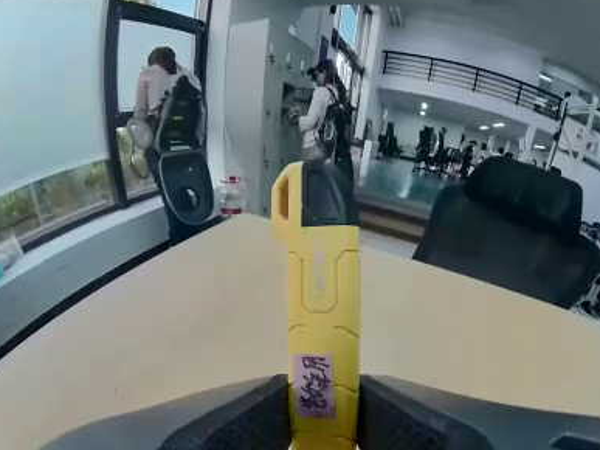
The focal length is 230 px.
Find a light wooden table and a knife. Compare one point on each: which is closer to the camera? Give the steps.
Light wooden table: pixel (129, 334), depth ≈ 27.3 cm
Knife: pixel (321, 334), depth ≈ 8.7 cm
Compare the depths: 8.7 < 27.3
Closer: knife
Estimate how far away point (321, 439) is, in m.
0.09
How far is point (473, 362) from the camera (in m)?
0.29
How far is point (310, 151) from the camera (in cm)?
199.6
